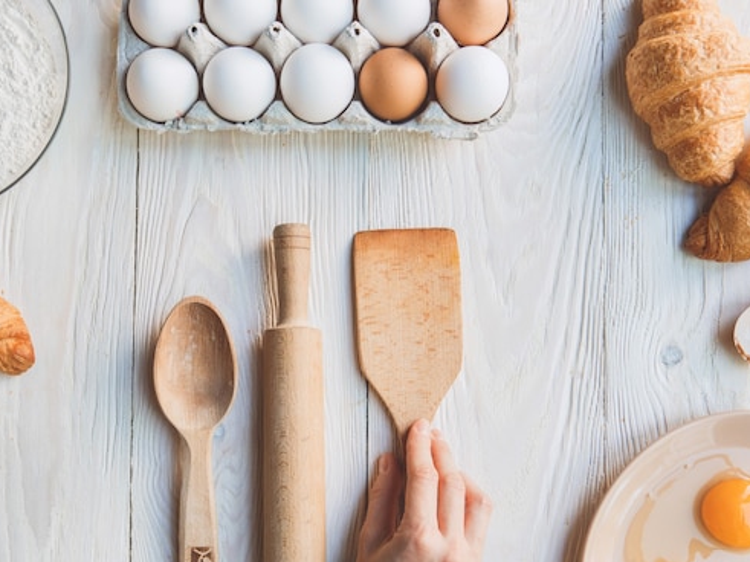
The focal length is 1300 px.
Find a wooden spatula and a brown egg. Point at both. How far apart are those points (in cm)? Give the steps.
Wooden spatula: at (408, 318), depth ≈ 78.2 cm
Brown egg: at (393, 84), depth ≈ 73.5 cm
Difference across the image ≈ 13.3 cm
Depth difference = 78.2 − 73.5 = 4.7 cm
Total distance = √(difference across the image² + depth difference²) = √(13.3² + 4.7²) = 14.1 cm
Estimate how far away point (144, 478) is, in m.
0.783
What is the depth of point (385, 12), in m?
0.738
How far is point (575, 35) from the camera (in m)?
0.802
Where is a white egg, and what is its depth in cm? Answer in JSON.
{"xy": [316, 83], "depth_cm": 73.2}
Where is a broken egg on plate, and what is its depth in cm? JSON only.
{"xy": [740, 512], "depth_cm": 77.7}
